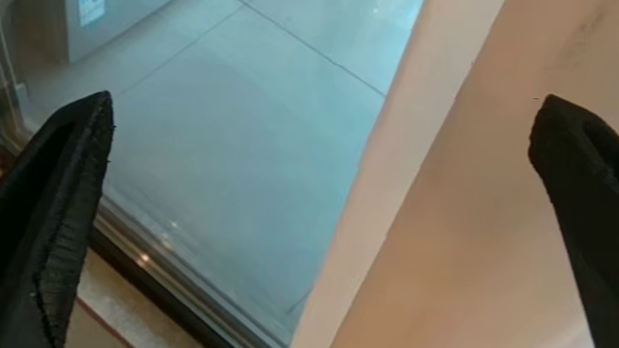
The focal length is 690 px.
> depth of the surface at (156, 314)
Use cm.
117.8
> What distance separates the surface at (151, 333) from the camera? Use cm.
115.9
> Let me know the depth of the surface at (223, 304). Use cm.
113.5
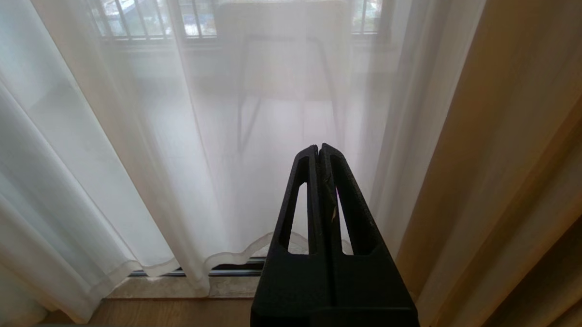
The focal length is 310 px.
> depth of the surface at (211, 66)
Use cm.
59.8
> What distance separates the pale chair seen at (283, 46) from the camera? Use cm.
58.8
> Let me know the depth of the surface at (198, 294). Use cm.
106.2
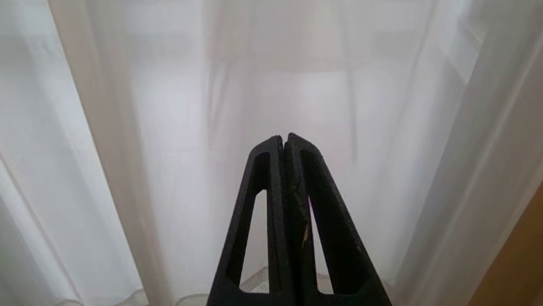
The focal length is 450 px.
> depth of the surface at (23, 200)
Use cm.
77.4
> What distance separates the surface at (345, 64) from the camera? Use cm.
67.6
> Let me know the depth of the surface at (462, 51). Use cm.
66.6
